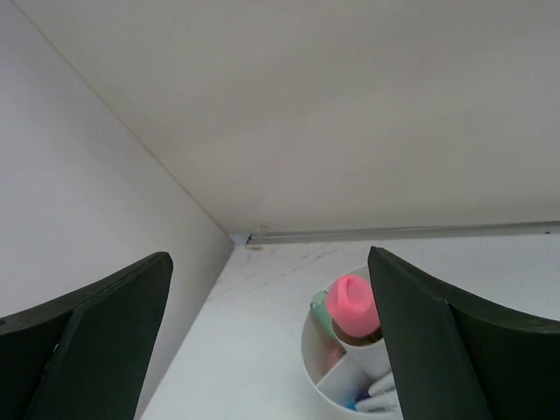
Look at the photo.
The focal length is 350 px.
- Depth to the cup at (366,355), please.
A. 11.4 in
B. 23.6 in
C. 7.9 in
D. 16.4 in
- A.
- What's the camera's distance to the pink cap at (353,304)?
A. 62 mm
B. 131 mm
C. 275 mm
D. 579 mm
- C.
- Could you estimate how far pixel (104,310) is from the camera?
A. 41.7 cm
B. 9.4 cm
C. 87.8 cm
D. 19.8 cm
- B.
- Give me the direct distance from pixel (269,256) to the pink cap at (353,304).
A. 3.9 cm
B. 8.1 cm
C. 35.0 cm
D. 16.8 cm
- C.
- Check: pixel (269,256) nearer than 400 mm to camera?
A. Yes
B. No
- B.
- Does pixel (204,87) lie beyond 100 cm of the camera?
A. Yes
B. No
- B.
